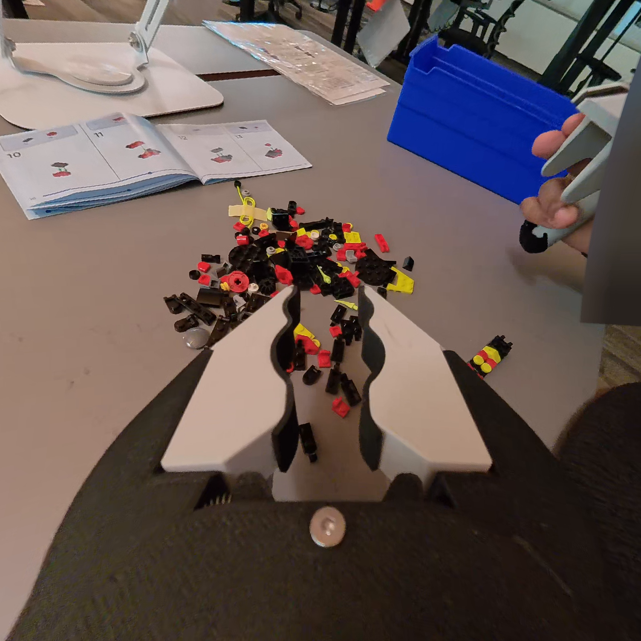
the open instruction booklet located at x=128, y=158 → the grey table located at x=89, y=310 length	152 mm
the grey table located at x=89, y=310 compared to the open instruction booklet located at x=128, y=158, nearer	the grey table
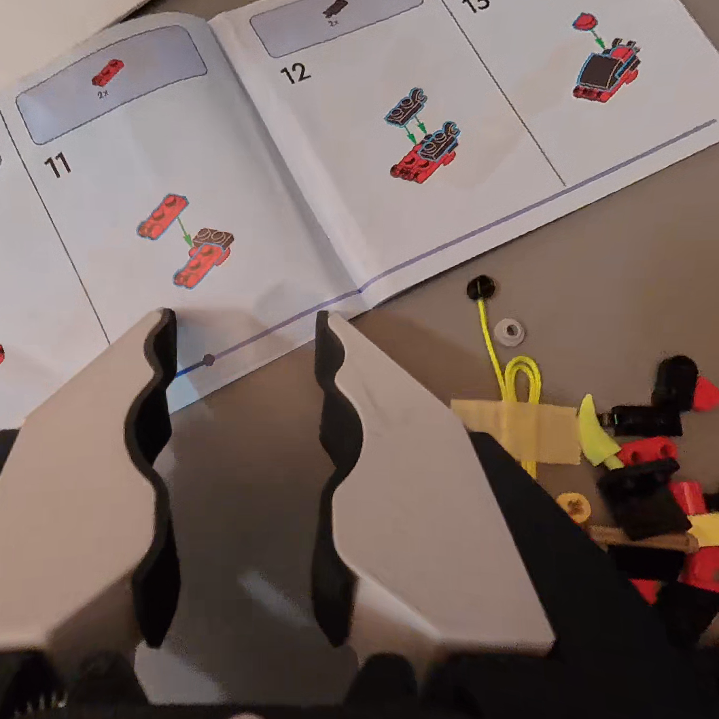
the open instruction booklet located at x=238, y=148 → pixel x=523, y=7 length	103 mm
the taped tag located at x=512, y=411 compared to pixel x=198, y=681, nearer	pixel x=198, y=681
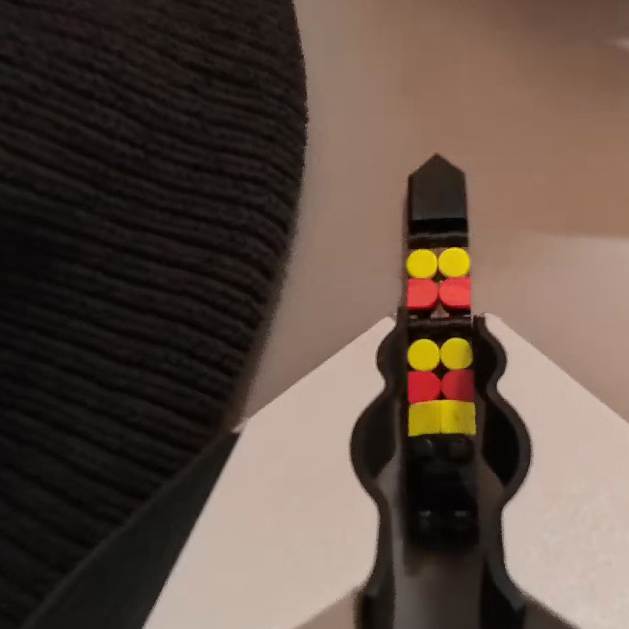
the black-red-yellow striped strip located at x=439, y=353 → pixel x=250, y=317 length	48 mm
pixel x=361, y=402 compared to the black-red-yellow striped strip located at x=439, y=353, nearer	pixel x=361, y=402
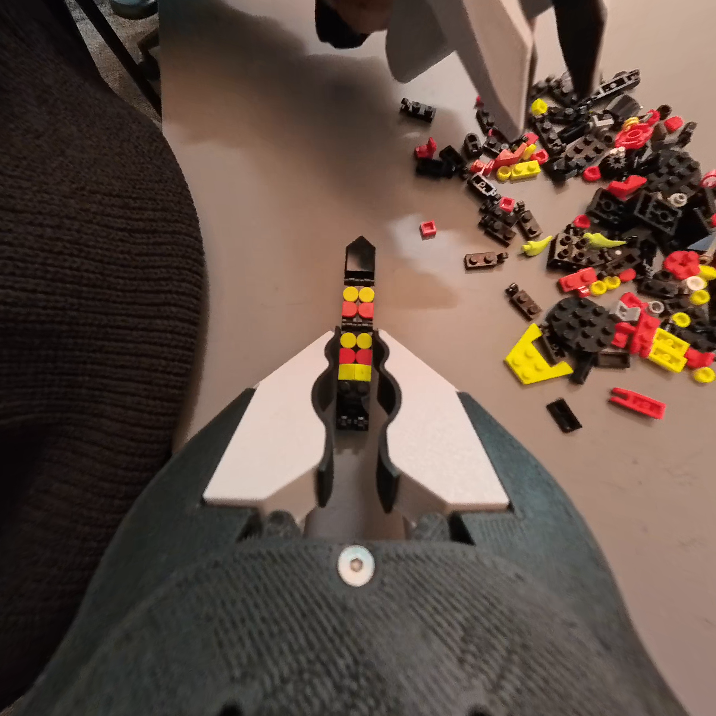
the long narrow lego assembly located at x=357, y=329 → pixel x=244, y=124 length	164 mm
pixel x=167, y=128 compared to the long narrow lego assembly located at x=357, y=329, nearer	the long narrow lego assembly located at x=357, y=329
